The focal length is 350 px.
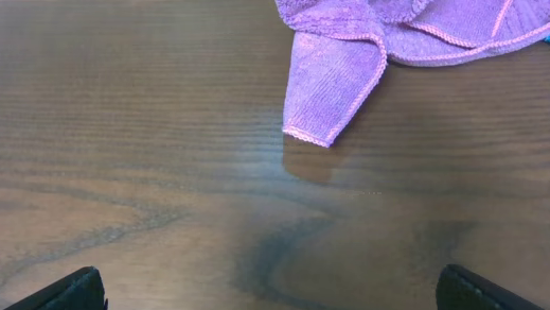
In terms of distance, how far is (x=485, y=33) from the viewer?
23.8 centimetres

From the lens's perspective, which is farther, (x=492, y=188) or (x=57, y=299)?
(x=492, y=188)

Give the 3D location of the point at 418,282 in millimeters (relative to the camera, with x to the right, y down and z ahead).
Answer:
(73, 65, 174)

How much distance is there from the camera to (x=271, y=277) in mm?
175

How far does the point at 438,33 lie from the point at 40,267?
283 mm

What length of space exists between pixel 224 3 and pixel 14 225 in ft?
0.693

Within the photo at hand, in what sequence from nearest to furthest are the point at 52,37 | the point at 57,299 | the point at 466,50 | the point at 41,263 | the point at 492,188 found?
the point at 57,299 → the point at 41,263 → the point at 492,188 → the point at 466,50 → the point at 52,37

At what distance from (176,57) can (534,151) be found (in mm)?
240

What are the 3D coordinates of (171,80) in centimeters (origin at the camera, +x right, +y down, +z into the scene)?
(-7.2, -5.2, 23.7)

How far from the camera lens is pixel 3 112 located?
0.226 metres

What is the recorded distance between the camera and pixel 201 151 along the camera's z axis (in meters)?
0.210

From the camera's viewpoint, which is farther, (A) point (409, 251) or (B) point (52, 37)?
(B) point (52, 37)

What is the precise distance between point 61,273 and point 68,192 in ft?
0.153

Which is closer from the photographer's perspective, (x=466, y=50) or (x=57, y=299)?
(x=57, y=299)

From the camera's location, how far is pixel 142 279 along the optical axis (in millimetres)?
173

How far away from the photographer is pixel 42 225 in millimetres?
187

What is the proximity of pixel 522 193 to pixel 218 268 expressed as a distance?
0.575 ft

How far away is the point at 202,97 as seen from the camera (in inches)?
9.08

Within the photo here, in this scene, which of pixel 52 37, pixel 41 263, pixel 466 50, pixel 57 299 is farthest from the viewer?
pixel 52 37

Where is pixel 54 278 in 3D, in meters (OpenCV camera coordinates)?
(-0.116, 0.065, 0.174)

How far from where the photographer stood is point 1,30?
26.3cm

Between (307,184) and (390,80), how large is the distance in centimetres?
9.7

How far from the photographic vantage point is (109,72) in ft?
0.794
